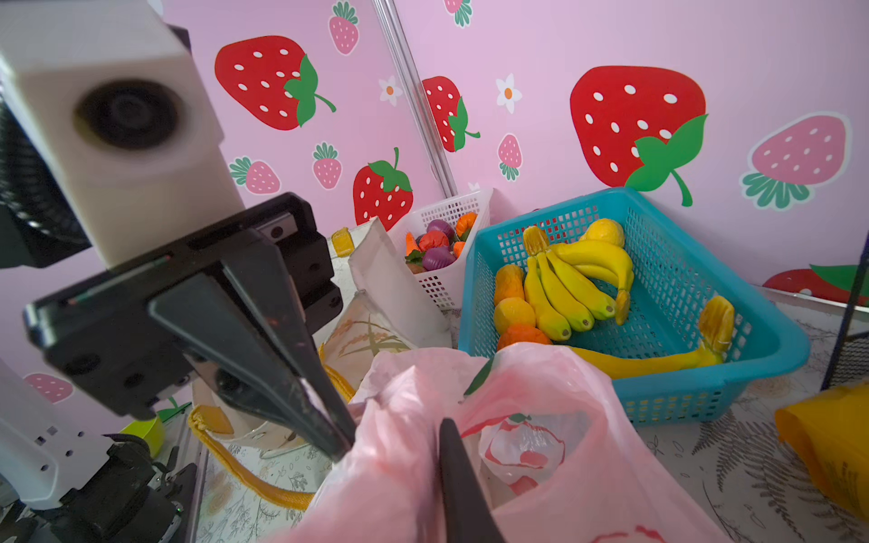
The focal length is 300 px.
### Is it at most 70 centimetres in a straight line from the gripper's fingertips to the blue basket near 680,274? Yes or no?
yes

### Tell me: right or left, which direction moves the gripper toward the yellow fruit near 514,311?
right

### fingertips short of the yellow fruit near 514,311 after moving the gripper 50 centimetres forward? Yes or no?
no

